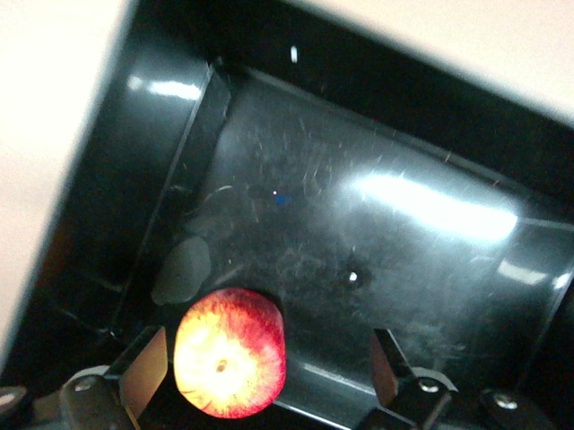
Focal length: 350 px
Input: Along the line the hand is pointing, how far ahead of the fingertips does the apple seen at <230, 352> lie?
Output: 2.1 cm
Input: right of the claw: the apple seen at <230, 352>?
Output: Nope
